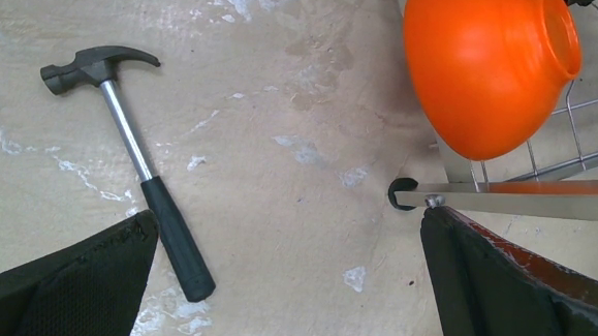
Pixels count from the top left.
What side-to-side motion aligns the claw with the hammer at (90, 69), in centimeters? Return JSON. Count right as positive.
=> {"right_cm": -12.8}
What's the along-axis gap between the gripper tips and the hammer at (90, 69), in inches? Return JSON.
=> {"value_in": 5.0}
